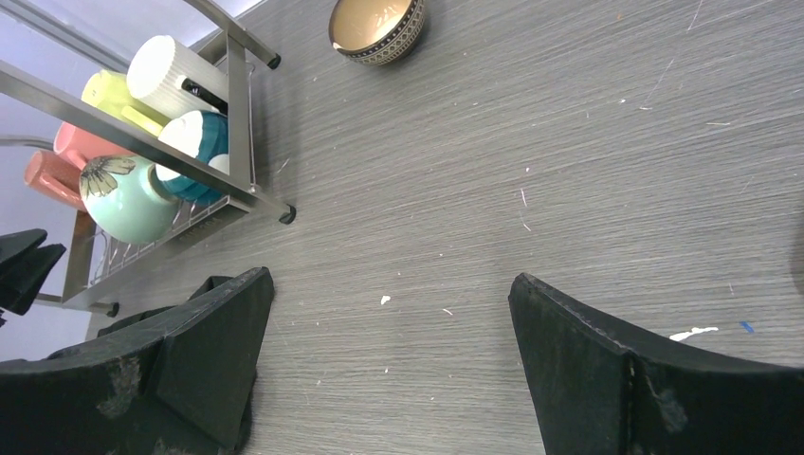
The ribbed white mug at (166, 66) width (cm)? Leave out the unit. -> 8.0
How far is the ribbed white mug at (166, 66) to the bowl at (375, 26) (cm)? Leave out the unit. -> 24.6
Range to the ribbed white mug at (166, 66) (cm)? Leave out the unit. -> 46.1
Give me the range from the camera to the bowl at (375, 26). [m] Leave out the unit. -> 0.410
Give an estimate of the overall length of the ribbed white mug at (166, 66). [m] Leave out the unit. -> 0.118
